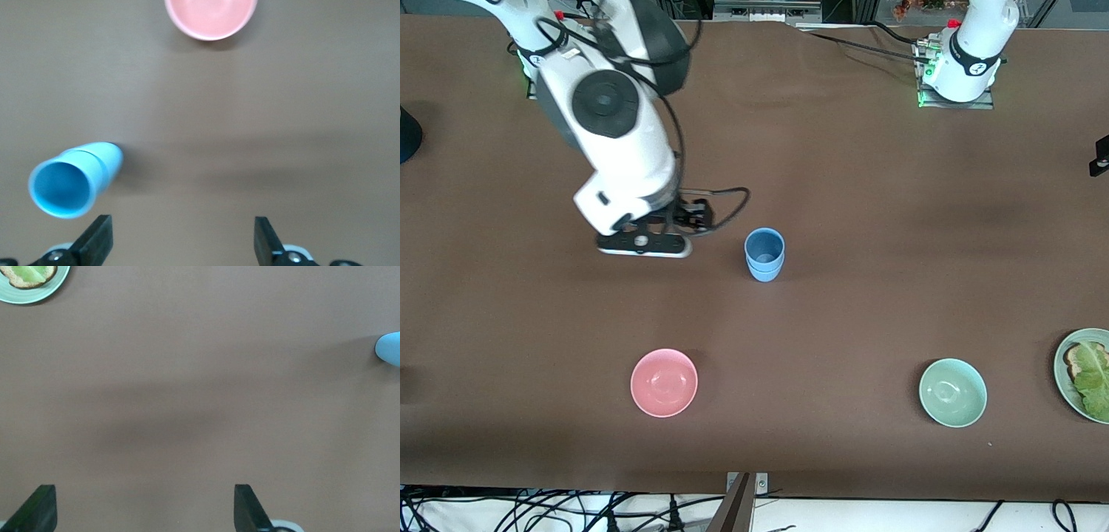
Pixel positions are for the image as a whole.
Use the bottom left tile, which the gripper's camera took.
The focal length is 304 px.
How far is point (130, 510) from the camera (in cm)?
66.8
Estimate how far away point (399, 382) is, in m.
0.635
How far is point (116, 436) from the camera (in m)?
0.632
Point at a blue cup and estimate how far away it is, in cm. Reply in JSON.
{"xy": [397, 349], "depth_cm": 55.5}
